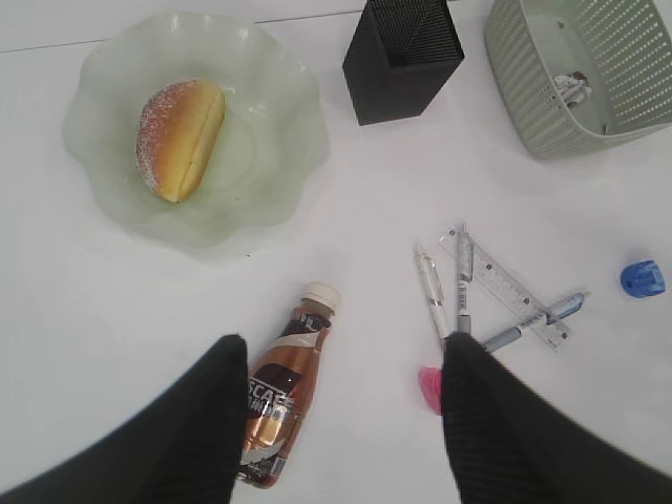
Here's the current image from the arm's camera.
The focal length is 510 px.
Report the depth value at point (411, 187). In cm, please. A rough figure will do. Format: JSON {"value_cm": 53}
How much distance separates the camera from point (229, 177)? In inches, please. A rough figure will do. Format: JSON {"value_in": 19}
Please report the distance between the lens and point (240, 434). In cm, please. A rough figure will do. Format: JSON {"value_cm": 11}
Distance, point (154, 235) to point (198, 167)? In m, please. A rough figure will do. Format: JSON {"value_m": 0.08}
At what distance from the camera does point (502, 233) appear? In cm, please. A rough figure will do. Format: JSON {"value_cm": 54}
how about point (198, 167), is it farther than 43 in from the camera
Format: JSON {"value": false}
